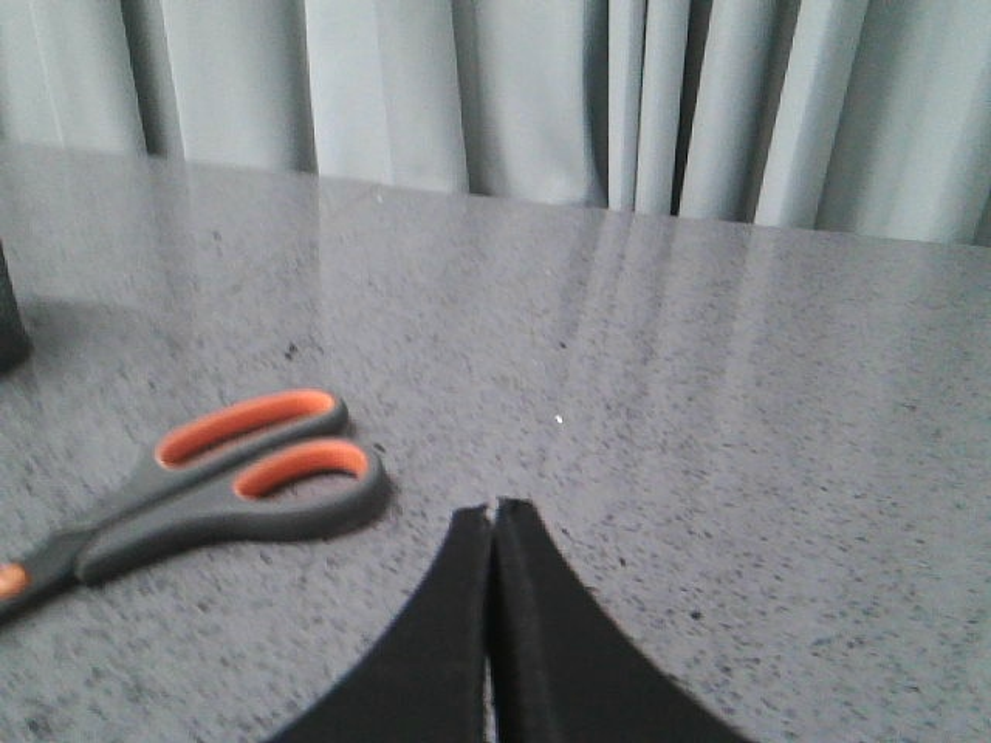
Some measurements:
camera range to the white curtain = 57.3cm.
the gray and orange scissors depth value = 25.0cm.
